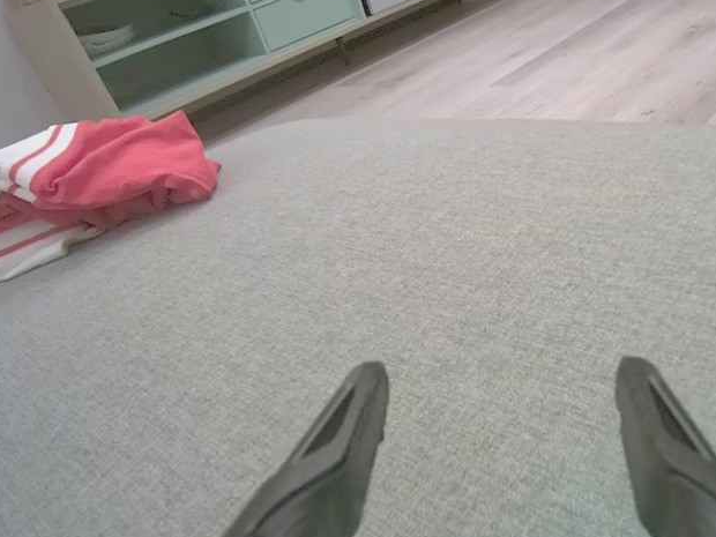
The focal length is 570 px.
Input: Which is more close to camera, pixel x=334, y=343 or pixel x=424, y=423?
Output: pixel x=424, y=423
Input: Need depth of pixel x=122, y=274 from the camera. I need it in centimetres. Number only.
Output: 32.9
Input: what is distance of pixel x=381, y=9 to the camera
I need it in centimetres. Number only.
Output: 231.6
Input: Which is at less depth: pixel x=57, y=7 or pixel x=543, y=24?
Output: pixel x=57, y=7
